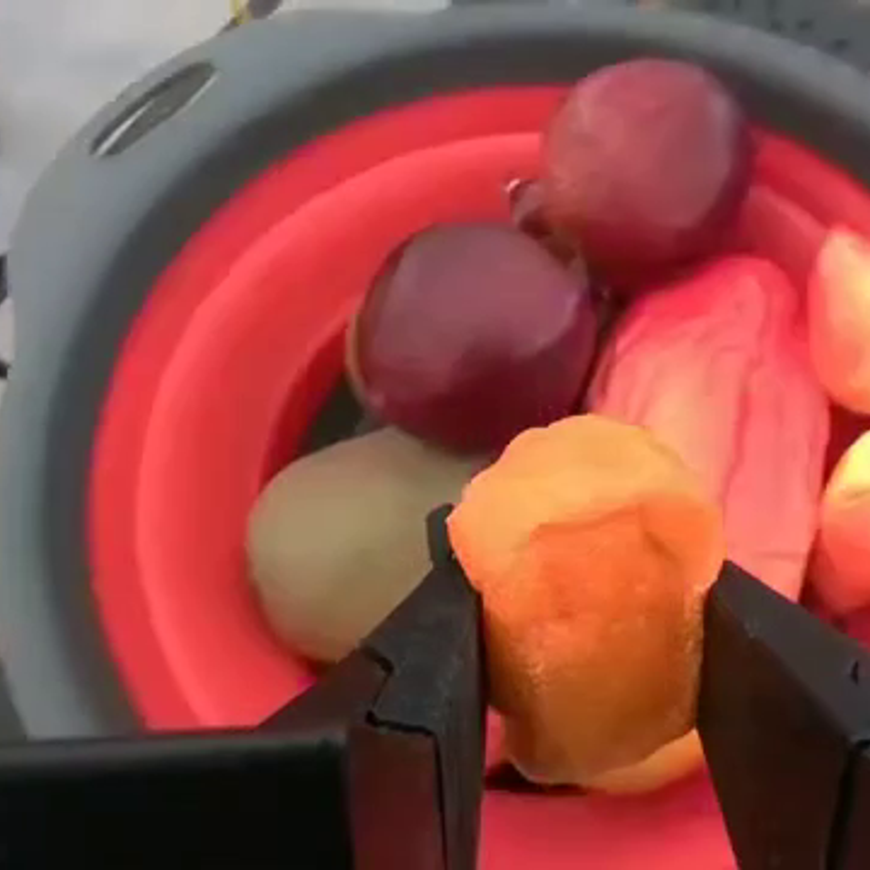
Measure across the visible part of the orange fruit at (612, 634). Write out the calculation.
Real size ≈ 4.2 cm
Opposite edges: (557, 424), (645, 758)
Apparent size = √((645 − 557)² + (758 − 424)²) = 345 px
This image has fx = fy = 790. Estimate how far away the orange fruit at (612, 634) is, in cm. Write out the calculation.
Distance from the camera = focal length × real size / apparent size = 790 × 4.2 / 345 = 9.6 cm
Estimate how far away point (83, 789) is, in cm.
3.5
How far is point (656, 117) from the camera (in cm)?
15.5
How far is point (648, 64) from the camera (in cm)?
15.8
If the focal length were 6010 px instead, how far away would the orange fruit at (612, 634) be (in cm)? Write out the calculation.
Distance from the camera = focal length × real size / apparent size = 6010 × 4.2 / 345 = 73.2 cm
